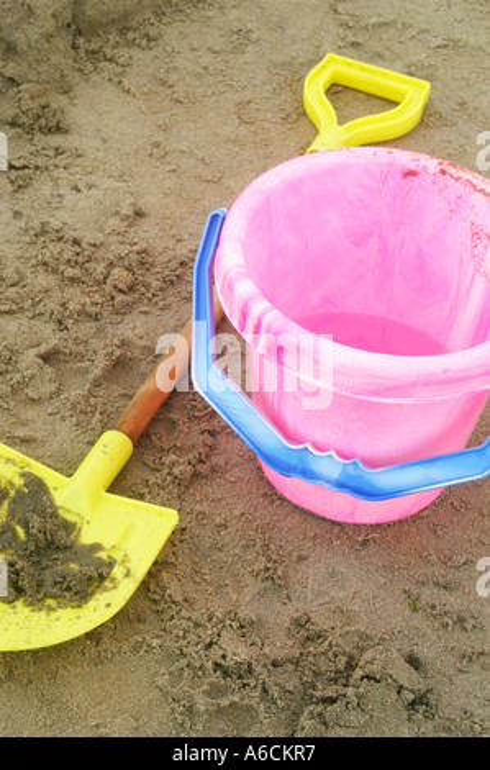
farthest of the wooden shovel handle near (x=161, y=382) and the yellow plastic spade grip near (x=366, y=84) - The yellow plastic spade grip.
